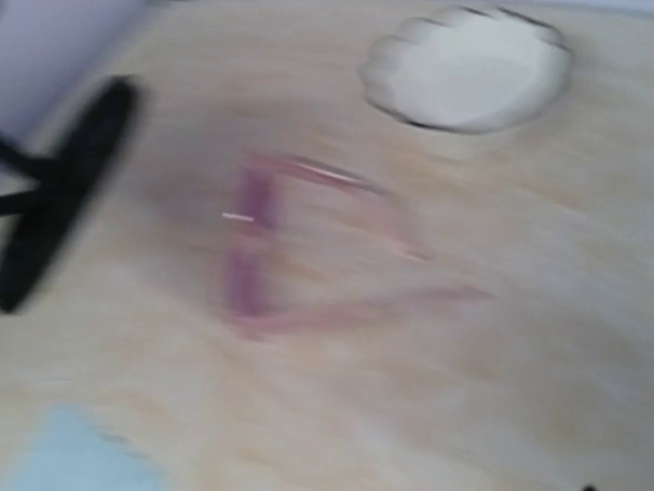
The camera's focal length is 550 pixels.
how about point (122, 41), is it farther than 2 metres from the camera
No.
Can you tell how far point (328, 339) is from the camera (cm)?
34.5 centimetres.
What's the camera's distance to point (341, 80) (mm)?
495 millimetres.
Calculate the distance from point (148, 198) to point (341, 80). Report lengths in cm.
21.0 centimetres.
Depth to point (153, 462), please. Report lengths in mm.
336 millimetres.
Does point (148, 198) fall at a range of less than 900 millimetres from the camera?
Yes.
